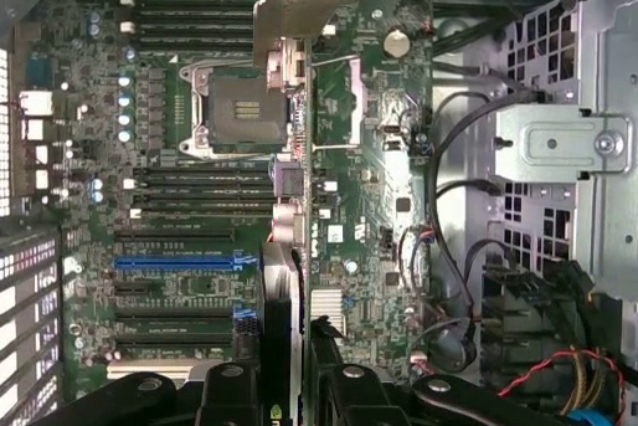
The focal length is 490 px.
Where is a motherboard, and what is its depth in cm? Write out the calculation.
Position in the image: (193, 163)
Opposite edges: (35, 196), (422, 179)
Apparent size = sqrt((422 - 35)^2 + (196 - 179)^2) = 387 px
Physical size: about 29.2 cm
Distance from the camera = focal length * physical size / apparent size = 490 * 29.2 / 387 = 37.0 cm
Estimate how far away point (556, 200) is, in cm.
32.2
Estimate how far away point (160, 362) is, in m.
0.373
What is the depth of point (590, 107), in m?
0.300
